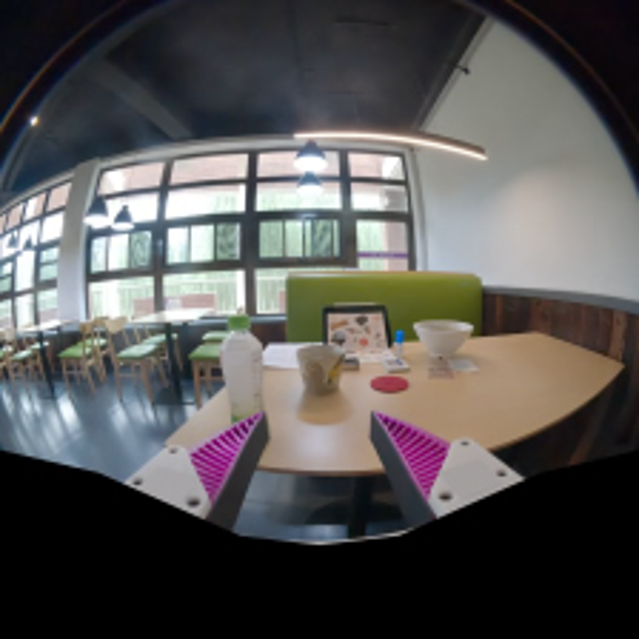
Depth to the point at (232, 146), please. approximately 282 centimetres
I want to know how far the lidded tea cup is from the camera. not found
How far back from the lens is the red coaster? approximately 55 centimetres
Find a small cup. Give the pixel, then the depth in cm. (318, 366), 49 centimetres
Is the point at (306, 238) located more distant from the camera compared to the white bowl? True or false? true
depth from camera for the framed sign approximately 92 centimetres
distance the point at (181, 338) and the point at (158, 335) approximately 34 centimetres
